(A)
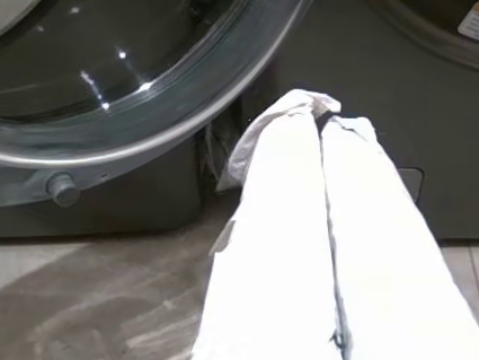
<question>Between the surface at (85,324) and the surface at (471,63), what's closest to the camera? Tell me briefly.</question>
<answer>Closer: the surface at (471,63)</answer>
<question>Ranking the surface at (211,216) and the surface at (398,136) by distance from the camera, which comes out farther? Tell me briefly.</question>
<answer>the surface at (211,216)</answer>
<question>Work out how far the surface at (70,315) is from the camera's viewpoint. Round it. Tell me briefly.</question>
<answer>Looks like 93 centimetres.</answer>
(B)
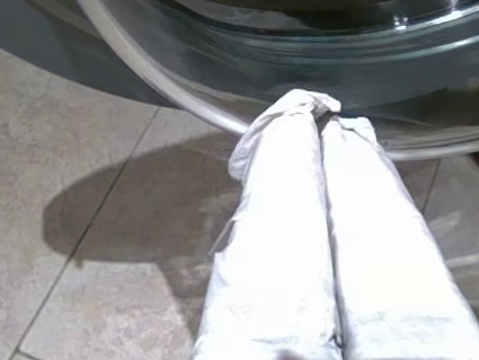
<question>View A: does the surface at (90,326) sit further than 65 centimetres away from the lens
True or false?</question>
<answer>True.</answer>
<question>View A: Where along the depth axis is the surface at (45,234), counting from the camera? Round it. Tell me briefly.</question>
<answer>About 100 centimetres.</answer>
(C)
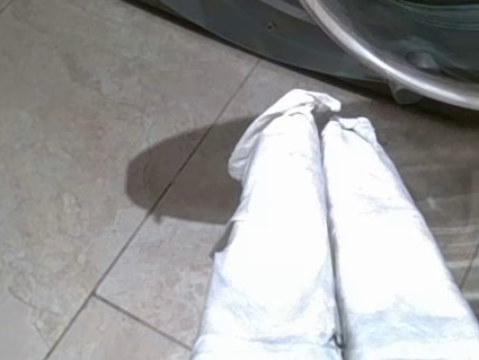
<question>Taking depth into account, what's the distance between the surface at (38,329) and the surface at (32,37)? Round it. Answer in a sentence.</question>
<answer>It's about 40 centimetres.</answer>
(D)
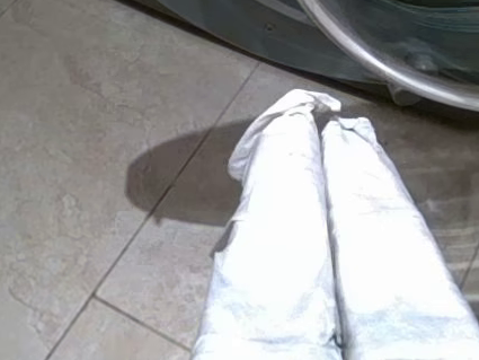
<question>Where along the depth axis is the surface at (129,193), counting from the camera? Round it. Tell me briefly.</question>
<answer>About 84 centimetres from the camera.</answer>
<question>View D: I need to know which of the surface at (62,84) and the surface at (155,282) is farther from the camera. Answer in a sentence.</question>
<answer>It's the surface at (62,84).</answer>
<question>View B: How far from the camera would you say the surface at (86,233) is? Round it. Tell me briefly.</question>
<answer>Close to 81 centimetres.</answer>
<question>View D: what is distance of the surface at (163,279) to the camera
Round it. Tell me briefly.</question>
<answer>Approximately 79 centimetres.</answer>
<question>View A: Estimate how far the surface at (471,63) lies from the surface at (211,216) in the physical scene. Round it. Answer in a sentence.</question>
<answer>I'd say 42 centimetres.</answer>
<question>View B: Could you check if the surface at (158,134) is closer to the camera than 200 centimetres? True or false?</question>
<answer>True.</answer>
